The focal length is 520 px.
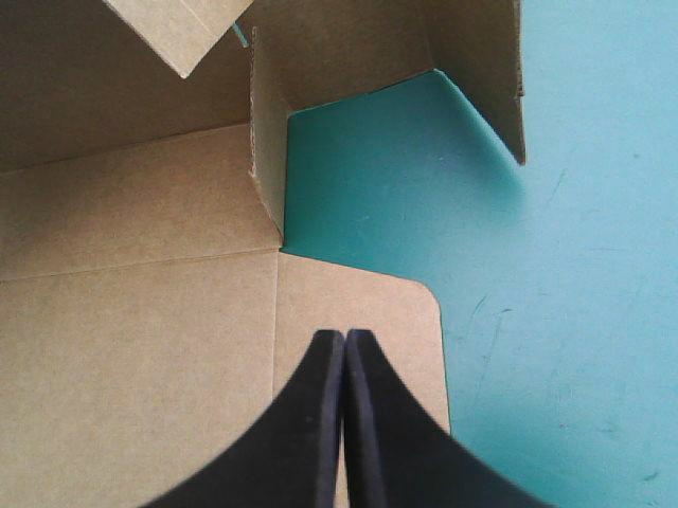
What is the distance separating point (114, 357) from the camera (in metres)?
0.33

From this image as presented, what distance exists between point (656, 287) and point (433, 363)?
11.4 centimetres

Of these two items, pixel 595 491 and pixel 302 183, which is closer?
pixel 595 491

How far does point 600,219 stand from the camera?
0.28 m

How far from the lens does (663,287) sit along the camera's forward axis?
10.05 inches

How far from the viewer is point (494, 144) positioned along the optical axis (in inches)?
12.11

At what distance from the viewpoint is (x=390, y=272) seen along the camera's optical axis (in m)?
0.30

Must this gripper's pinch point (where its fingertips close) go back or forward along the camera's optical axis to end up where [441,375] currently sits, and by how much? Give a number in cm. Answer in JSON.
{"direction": "forward", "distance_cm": 14.7}

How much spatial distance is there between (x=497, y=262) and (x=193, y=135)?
0.23 metres

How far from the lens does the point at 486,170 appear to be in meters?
0.30

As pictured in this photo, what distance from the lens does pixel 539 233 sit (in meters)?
0.28

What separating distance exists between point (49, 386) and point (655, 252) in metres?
0.36

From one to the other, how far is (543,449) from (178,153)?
11.54 inches

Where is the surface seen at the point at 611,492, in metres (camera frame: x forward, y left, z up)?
(0.234, -0.121, -0.117)

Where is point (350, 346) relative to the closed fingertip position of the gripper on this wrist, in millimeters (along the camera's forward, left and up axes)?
(-15, -1, 8)

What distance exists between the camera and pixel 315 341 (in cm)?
11.1

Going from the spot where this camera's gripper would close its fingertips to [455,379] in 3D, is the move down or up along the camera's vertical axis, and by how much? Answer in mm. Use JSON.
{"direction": "down", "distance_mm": 45}

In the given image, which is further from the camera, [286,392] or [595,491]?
[595,491]

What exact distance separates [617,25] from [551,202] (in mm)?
117

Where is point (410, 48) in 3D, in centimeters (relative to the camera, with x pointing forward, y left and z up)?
(32.0, -4.4, 11.0)

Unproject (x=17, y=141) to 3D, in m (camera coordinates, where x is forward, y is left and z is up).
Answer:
(0.383, 0.232, 0.064)

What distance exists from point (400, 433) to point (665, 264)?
0.774 feet

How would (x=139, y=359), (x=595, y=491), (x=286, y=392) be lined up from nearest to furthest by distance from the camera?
(x=286, y=392), (x=595, y=491), (x=139, y=359)

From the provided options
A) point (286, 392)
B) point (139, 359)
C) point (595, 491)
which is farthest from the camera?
point (139, 359)

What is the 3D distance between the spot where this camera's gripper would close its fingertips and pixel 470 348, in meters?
0.17

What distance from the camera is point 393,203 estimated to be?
1.031ft
